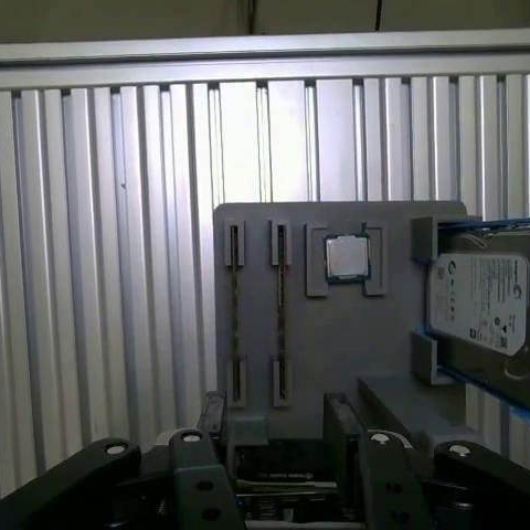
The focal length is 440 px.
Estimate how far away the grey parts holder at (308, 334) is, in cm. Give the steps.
Actual size ~ 16.8 cm
Opposite edges: (216, 324), (422, 321)
Size in pixels = sqrt((422 - 216)**2 + (324 - 321)**2) = 206 px
Depth = focal length * actual size / size in pixels = 440 * 16.8 / 206 = 35.9 cm
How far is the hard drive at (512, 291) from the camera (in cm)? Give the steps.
Actual size ~ 10.4 cm
Opposite edges: (512, 223), (512, 402)
Size in pixels = 402 - 223 = 179 px
Depth = focal length * actual size / size in pixels = 440 * 10.4 / 179 = 25.6 cm
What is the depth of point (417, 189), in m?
0.36
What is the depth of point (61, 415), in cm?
36.0
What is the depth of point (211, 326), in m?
0.36
